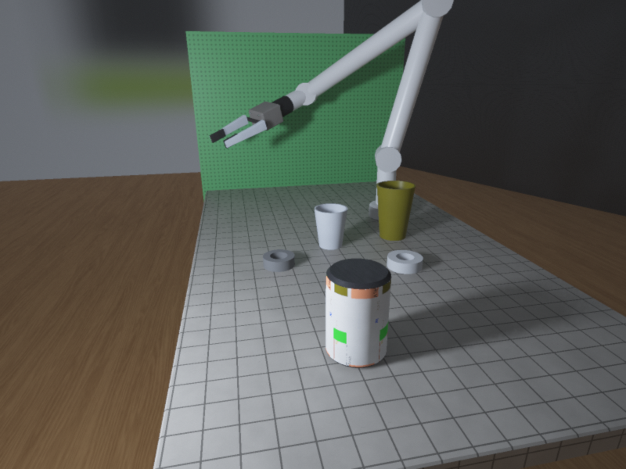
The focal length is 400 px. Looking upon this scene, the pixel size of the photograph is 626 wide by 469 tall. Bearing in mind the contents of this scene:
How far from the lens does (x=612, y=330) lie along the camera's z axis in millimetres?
536

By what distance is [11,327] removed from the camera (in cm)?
179.4

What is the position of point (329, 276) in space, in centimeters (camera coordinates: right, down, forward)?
(1.8, 4.7, 45.2)

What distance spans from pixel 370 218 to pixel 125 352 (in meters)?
1.21

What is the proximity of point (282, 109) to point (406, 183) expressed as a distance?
396 mm

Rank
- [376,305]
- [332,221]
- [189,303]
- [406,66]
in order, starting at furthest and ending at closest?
1. [406,66]
2. [332,221]
3. [189,303]
4. [376,305]

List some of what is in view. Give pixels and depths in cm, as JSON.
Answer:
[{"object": "cup", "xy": [394, 208], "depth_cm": 81.0}, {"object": "can", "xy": [357, 312], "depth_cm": 43.7}]

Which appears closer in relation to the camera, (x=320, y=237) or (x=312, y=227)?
(x=320, y=237)

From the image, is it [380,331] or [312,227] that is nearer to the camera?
[380,331]

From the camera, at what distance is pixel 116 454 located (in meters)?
1.18

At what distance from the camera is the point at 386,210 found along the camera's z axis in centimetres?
82.0

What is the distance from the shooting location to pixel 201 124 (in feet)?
3.87

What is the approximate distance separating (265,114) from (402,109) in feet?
1.10

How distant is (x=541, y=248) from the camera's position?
2598 mm

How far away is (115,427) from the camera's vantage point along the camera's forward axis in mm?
1268

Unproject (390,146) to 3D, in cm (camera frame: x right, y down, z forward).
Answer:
(17.5, -19.8, 90.9)

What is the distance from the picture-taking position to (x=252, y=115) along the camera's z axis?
1.02 metres

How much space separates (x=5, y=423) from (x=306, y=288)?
127.3 cm
